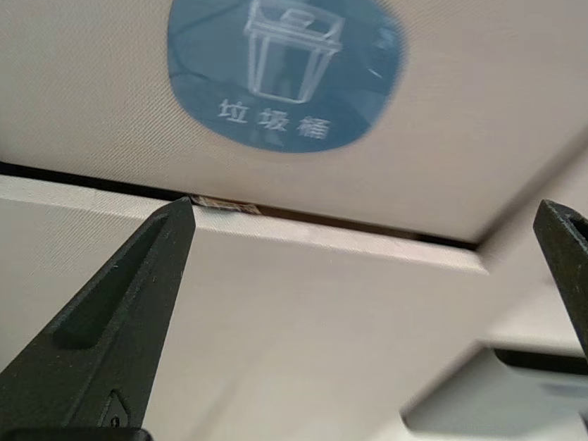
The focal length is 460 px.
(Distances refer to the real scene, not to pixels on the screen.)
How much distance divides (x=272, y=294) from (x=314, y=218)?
2.85 inches

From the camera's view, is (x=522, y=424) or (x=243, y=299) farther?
(x=522, y=424)

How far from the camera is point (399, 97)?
0.697 ft

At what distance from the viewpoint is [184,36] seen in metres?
0.189

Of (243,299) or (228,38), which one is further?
(243,299)

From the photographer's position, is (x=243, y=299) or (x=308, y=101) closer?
(x=308, y=101)

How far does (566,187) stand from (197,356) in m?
0.306

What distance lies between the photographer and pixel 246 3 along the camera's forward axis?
7.00 inches

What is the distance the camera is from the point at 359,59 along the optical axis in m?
0.196

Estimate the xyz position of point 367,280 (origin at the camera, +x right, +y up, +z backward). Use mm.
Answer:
(51, -41, -316)

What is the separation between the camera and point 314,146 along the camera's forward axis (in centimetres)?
23.6

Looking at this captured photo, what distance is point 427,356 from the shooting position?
413 mm

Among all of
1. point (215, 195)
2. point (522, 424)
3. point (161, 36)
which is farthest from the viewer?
point (522, 424)

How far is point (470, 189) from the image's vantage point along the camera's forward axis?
0.263 m

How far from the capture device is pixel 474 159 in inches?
9.59

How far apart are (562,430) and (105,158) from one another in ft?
2.980

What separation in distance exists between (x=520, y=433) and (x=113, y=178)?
0.791 metres

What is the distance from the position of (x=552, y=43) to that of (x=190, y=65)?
154 mm

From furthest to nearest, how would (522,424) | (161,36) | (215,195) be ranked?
(522,424) > (215,195) > (161,36)

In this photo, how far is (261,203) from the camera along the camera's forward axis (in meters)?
0.272

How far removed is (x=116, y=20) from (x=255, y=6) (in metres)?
0.054

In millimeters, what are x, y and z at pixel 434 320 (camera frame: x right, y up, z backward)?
(112, -80, -363)

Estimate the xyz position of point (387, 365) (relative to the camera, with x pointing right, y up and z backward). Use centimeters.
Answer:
(8.7, -13.5, -42.3)
